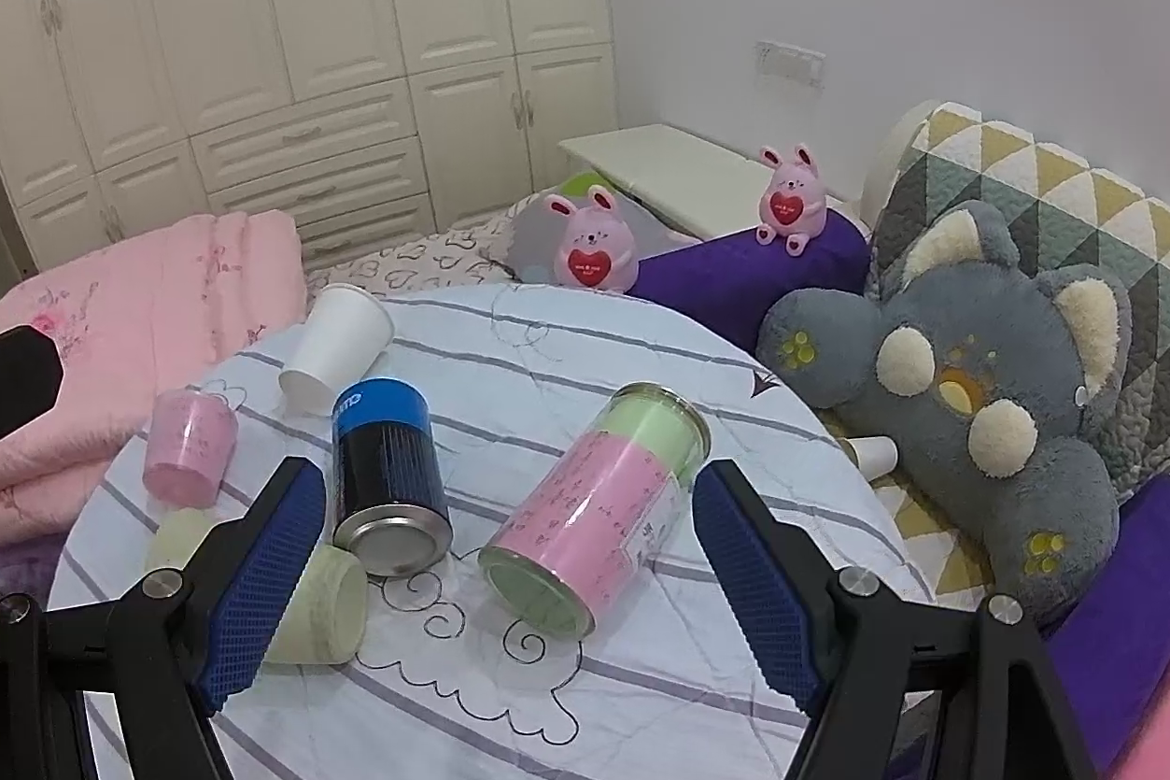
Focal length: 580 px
What's the length of the vector from the small pink cup @ (191, 438) to the pink quilt @ (140, 316)?
A) 0.290 meters B) 0.411 meters C) 0.822 meters D) 0.581 meters
C)
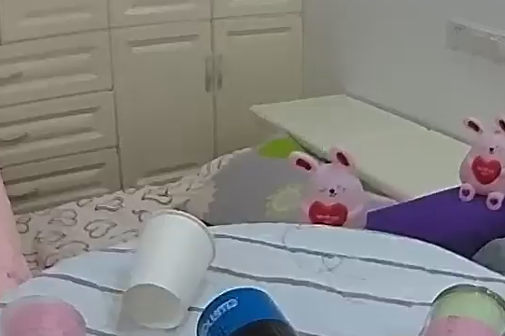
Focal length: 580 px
What's the length of the vector from the white paper cup @ (174, 256) to the small pink cup @ (49, 323)?
A) 0.127 meters B) 0.058 meters
A)
